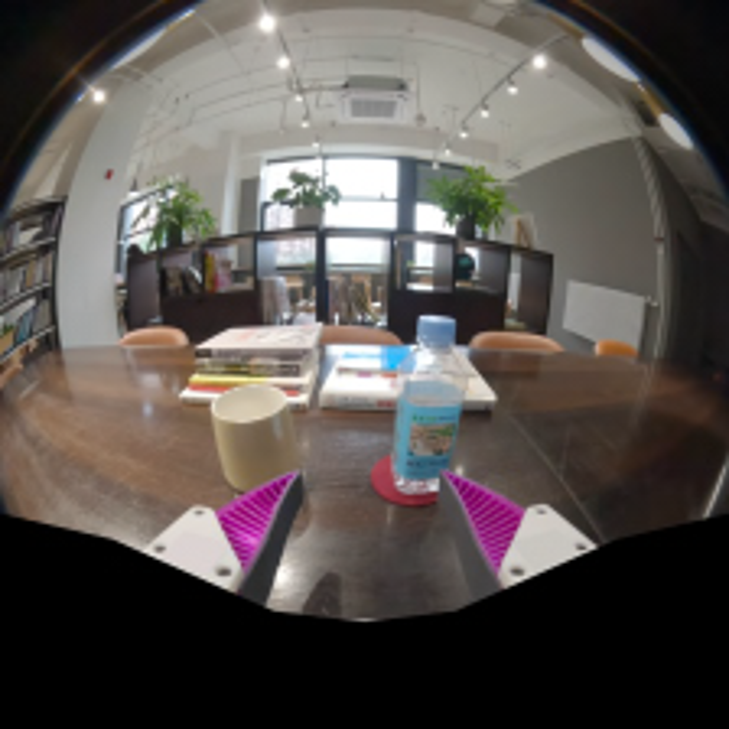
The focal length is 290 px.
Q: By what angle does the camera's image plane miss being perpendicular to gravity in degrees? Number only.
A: 71
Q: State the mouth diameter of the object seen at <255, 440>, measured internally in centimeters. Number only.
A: 7.6
